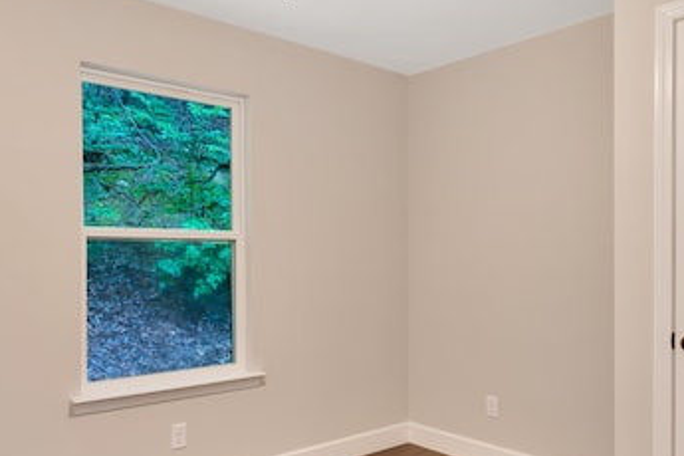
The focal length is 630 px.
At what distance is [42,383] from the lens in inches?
105

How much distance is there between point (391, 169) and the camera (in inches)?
162

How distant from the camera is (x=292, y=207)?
3587 mm

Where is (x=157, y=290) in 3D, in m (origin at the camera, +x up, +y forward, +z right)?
(-0.32, 3.16, -0.93)

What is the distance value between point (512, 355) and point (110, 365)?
85.1 inches

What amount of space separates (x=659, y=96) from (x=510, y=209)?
1.37 meters

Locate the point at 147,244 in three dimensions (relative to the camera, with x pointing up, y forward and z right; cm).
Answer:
(-9, 313, -97)

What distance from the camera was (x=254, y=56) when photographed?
3.47 metres

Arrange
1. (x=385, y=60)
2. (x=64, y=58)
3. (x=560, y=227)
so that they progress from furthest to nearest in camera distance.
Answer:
(x=385, y=60) > (x=560, y=227) > (x=64, y=58)

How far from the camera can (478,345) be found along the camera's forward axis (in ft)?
12.2

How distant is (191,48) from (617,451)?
2661 millimetres

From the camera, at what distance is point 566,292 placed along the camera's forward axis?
10.8ft

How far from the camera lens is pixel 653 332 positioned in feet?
7.36

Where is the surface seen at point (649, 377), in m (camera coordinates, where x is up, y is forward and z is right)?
(-0.55, 2.25, 1.12)

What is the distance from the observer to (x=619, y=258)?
2.38 metres

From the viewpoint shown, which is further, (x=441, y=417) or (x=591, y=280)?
(x=441, y=417)

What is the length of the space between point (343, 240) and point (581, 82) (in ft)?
5.15

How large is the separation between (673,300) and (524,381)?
1406 millimetres

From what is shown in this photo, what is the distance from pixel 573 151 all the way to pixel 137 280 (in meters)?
2.32

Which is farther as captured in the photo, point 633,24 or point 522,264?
point 522,264

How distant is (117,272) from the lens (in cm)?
302

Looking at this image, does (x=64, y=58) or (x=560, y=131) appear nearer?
(x=64, y=58)

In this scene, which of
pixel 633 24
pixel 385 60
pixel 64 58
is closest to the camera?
pixel 633 24
